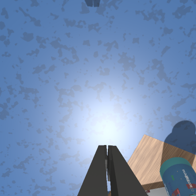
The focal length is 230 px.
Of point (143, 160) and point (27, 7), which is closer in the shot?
point (27, 7)

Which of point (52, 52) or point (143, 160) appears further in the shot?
point (143, 160)

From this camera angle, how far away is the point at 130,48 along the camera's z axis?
0.272 m

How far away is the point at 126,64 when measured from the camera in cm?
28.0

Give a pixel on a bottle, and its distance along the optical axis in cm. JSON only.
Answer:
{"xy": [182, 182], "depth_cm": 28.5}

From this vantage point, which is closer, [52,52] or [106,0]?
[106,0]

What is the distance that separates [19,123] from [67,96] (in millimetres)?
77

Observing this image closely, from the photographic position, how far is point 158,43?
0.886 ft

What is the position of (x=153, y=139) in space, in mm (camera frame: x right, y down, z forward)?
(77, 59, 320)

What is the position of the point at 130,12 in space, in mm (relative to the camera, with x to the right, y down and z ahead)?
(37, -97, 257)

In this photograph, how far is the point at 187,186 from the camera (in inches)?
10.94

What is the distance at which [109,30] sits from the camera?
0.866ft

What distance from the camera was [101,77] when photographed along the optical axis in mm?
286

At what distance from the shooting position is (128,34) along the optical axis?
0.266 metres

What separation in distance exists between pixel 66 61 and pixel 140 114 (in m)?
0.118

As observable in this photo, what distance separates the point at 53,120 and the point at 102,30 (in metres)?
0.134

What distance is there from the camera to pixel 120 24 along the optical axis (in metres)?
0.262

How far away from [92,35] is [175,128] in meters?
0.167
